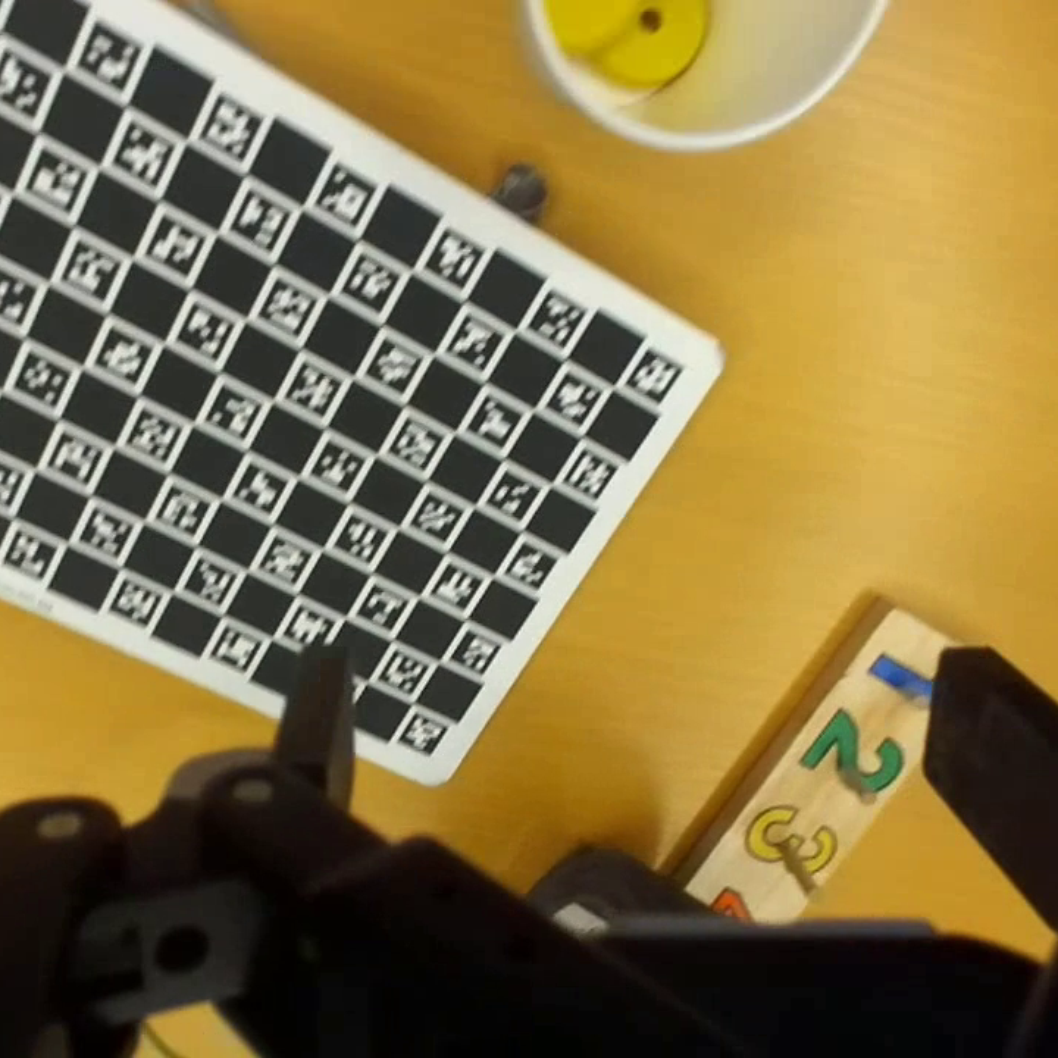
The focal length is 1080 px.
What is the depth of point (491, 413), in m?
0.372
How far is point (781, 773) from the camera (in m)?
0.436
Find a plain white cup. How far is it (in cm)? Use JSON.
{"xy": [781, 49], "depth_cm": 29.4}
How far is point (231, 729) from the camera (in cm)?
41.9
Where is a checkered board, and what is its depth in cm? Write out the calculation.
Pixel: (134, 343)
Edges: (69, 625), (306, 92)
Apparent size = √((306 − 69)² + (625 − 92)²) = 583 px
Physical size ≈ 20.2 cm
Distance = focal length × physical size / apparent size = 1080 × 20.2 / 583 = 37.4 cm
